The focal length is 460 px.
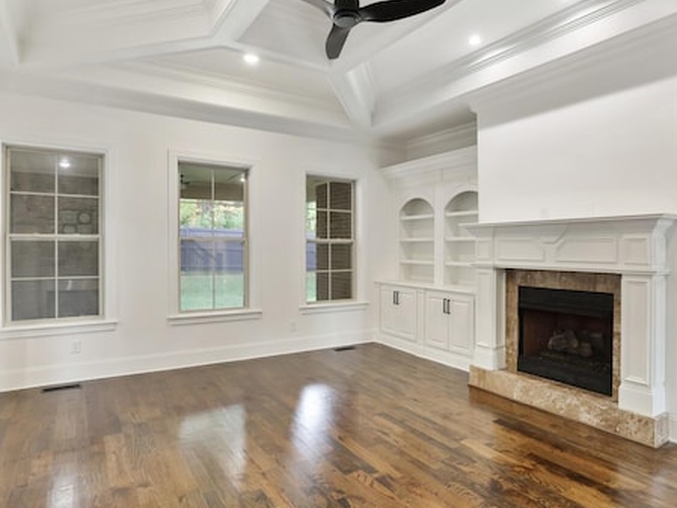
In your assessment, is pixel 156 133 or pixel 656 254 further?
pixel 156 133

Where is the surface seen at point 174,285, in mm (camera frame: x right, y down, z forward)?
(-1847, 354, 5171)

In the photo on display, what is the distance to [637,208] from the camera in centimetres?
336

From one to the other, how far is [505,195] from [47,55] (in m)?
4.33

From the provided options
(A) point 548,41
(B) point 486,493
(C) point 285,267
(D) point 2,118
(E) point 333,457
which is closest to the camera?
(B) point 486,493

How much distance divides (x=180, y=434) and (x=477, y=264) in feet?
9.80

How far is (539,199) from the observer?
4.05 meters

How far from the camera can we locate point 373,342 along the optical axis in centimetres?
634

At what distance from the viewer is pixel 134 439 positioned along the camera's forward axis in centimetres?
325

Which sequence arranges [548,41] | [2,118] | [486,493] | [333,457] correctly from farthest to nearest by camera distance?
[2,118] > [548,41] > [333,457] > [486,493]

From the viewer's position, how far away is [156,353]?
506 centimetres

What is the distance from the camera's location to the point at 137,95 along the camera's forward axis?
4.80 meters

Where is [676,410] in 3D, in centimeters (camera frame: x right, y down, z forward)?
(237, 110, 317)

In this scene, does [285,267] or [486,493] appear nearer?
[486,493]

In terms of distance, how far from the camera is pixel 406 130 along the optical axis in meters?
6.05

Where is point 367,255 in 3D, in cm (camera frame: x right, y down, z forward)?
(41, 2, 643)

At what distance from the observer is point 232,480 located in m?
2.67

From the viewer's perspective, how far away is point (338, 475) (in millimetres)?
2711

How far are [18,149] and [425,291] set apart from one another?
462 cm

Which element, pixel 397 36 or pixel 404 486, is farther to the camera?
pixel 397 36

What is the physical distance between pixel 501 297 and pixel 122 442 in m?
3.38

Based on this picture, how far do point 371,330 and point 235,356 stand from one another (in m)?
1.97

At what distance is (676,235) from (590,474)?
1.75 meters
